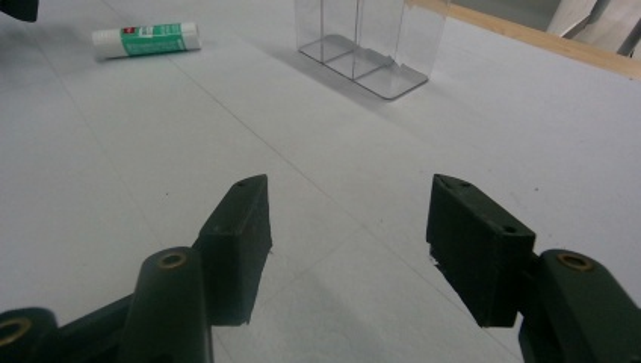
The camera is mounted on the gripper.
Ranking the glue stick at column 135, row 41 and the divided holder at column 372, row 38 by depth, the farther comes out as the glue stick.
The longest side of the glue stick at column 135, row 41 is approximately 9.5 cm.
